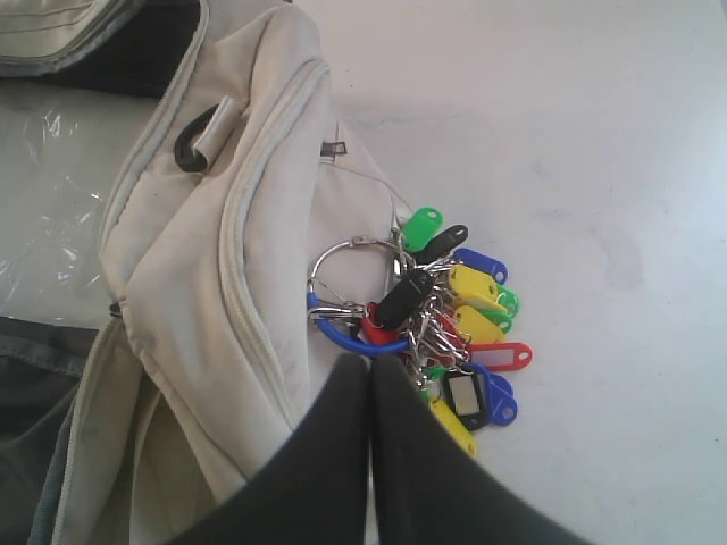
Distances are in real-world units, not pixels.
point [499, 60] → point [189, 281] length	17 inches
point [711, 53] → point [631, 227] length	10 inches
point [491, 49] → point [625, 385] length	14 inches
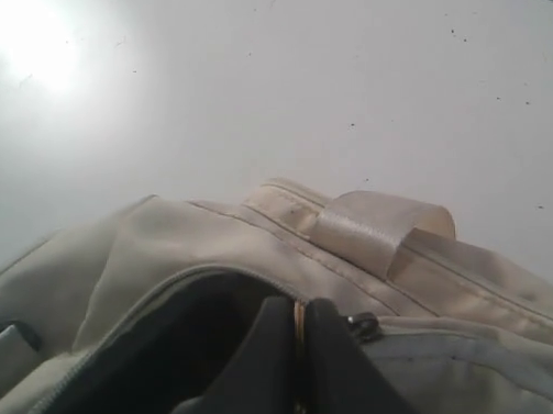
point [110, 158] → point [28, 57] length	9 inches
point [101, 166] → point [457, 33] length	13 inches
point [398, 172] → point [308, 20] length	8 inches
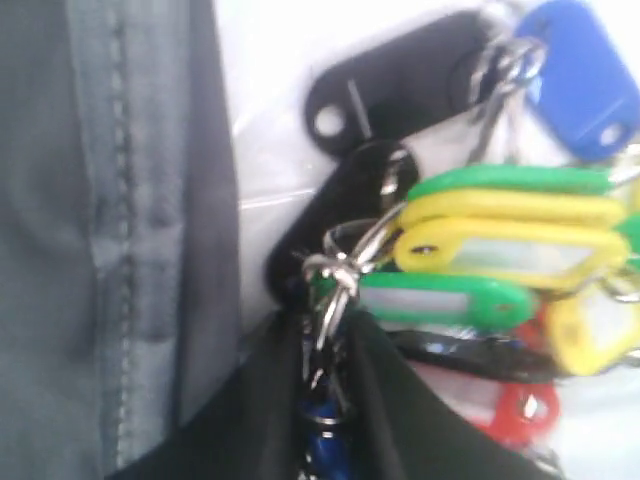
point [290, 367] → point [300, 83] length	3 inches
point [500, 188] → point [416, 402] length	2 inches
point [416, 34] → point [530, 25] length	1 inch
